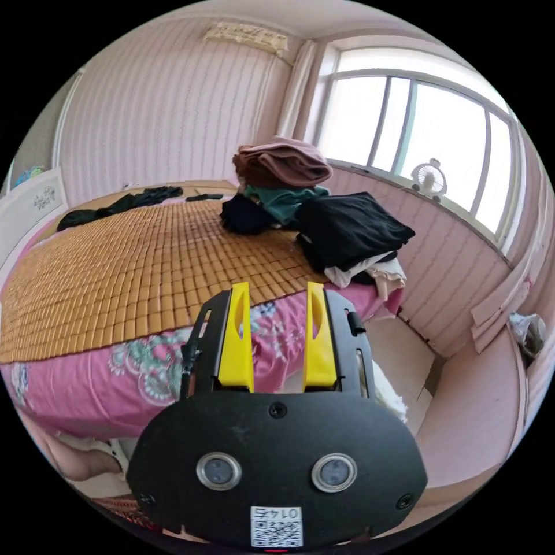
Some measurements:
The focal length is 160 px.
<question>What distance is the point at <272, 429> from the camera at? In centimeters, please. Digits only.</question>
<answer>3.8</answer>
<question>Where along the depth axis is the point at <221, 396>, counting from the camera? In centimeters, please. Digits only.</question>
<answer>4.7</answer>
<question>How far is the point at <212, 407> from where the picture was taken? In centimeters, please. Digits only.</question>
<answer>4.3</answer>
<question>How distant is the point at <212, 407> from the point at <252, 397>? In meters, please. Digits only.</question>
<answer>0.014</answer>
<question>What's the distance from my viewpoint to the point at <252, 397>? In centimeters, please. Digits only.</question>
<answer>4.7</answer>
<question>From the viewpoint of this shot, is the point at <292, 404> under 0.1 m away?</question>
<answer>Yes.</answer>
